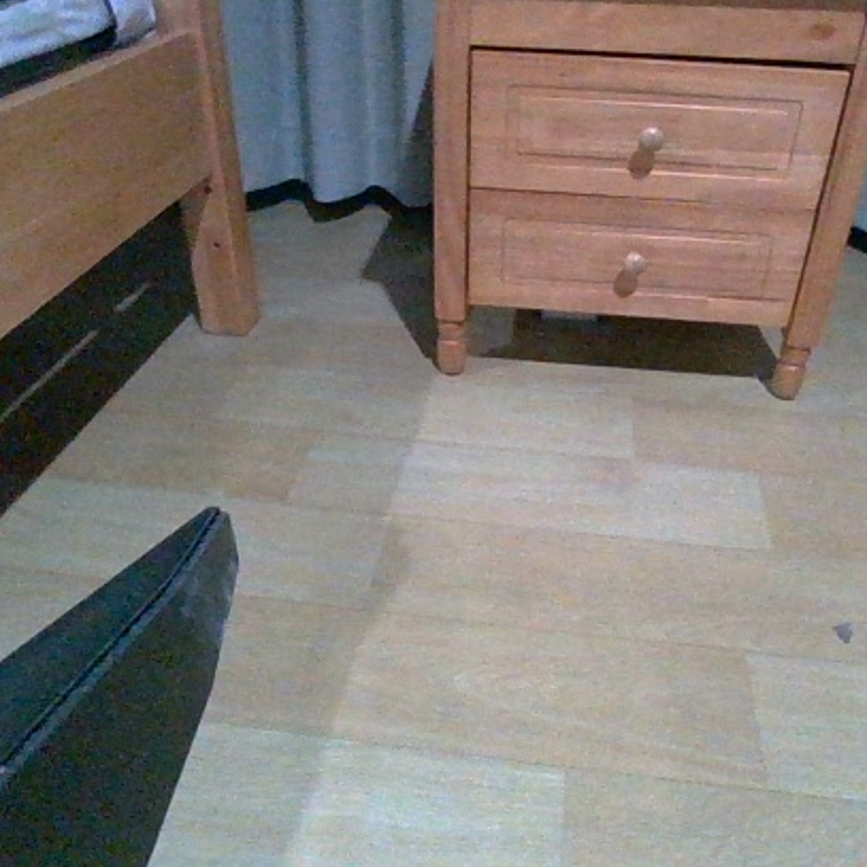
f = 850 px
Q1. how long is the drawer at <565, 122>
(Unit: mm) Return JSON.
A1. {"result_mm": 363}

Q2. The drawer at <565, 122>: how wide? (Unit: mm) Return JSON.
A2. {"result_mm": 139}

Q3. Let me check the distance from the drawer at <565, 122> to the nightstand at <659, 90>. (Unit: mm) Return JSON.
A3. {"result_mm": 98}

